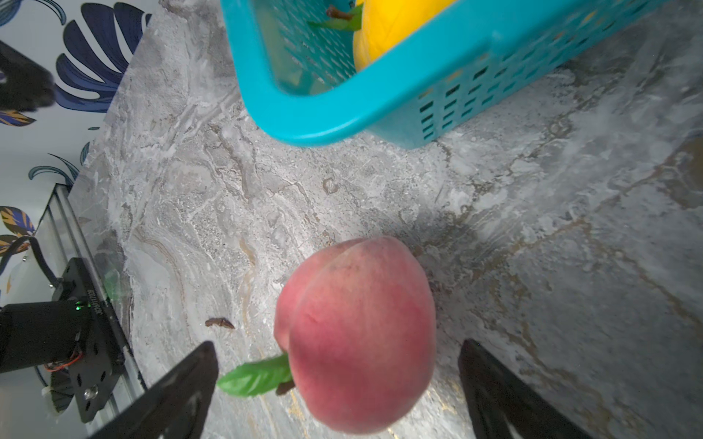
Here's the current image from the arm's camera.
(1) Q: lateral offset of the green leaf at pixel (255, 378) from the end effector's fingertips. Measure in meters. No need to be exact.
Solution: 0.04 m to the left.
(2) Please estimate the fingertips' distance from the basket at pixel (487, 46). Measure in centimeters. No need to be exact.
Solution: 10 cm.
